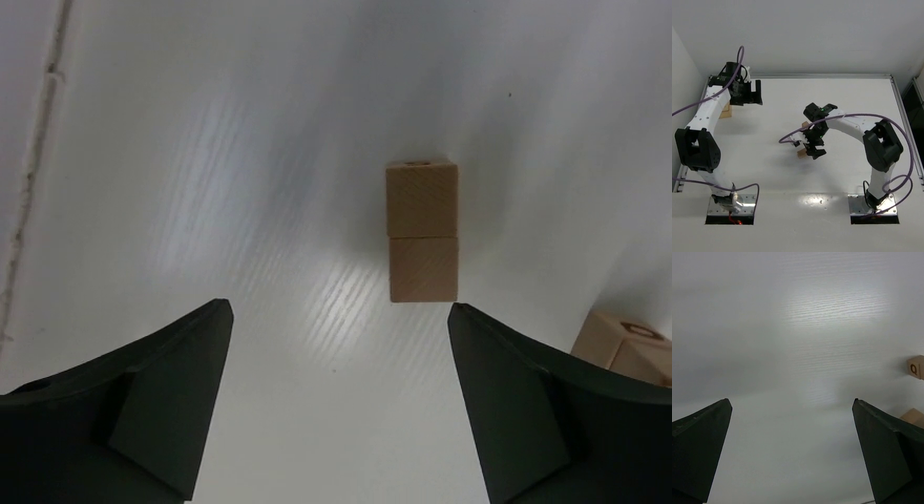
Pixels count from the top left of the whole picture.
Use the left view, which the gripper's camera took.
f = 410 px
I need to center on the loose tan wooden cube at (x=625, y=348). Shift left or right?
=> right
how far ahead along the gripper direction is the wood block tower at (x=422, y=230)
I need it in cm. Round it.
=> 4
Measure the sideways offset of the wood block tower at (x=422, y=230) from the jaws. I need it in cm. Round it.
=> 4 right
